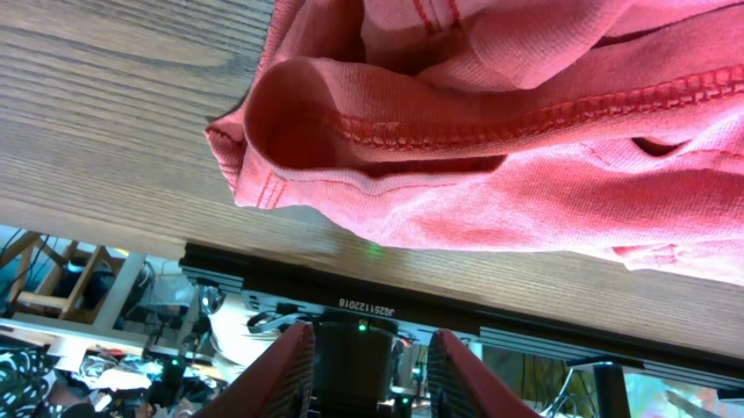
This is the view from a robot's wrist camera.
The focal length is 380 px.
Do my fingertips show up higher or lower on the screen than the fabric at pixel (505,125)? lower
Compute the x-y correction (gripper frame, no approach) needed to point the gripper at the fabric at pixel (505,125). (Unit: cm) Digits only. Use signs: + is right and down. 2.9, -5.3
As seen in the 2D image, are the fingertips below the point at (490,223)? yes
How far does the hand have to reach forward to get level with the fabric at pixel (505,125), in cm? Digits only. 0.9
